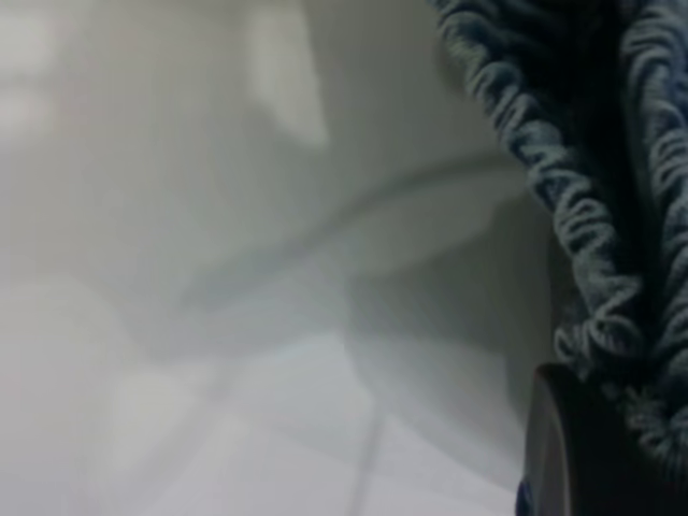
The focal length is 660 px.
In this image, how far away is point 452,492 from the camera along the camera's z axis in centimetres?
22.3

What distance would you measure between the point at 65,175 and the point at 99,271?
2.6cm

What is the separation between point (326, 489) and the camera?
20.9 centimetres

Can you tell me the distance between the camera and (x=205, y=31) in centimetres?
16.7

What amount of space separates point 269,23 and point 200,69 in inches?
0.84

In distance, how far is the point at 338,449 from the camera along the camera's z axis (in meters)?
0.206

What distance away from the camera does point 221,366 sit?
188 millimetres

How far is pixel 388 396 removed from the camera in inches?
8.10

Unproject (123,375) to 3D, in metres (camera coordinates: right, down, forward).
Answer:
(-0.062, 0.030, 0.181)

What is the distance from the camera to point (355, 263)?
0.630ft

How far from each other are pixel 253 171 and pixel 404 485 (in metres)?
0.114

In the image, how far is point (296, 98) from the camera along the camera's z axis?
0.177 metres

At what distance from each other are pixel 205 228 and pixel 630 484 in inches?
4.90

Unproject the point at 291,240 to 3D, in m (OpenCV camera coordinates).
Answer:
(-0.017, -0.007, 0.185)
